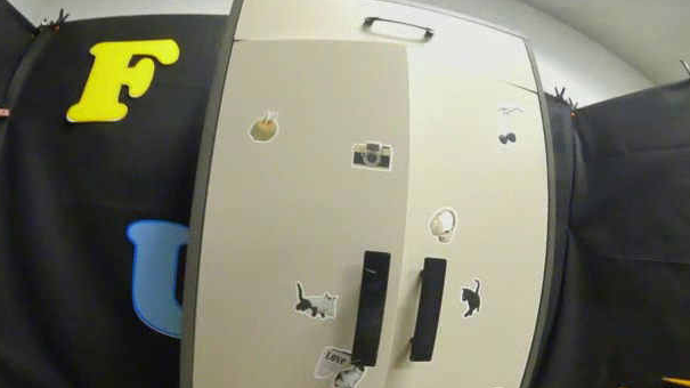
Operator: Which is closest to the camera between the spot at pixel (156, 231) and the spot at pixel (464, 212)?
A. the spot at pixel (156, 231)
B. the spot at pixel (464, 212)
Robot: B.
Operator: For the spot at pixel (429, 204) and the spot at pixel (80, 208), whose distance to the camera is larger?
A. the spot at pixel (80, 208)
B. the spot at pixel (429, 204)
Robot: A.
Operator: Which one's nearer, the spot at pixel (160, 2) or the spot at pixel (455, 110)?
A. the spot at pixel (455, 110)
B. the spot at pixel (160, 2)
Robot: A.
